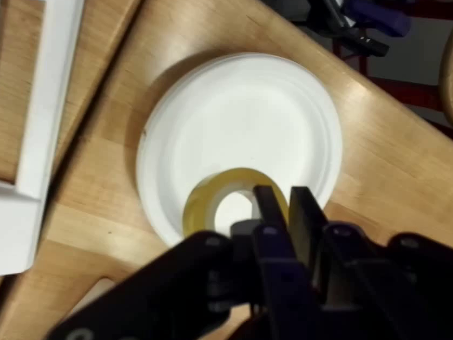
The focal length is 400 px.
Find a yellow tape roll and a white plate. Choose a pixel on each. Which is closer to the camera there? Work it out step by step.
Yellow tape roll: pixel (234, 181), depth ≈ 17.7 cm
White plate: pixel (244, 114), depth ≈ 27.2 cm
Compare the depths: 17.7 < 27.2
Closer to the camera: yellow tape roll
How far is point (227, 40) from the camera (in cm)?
26.1
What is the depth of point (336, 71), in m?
0.300
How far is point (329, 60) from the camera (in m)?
0.295
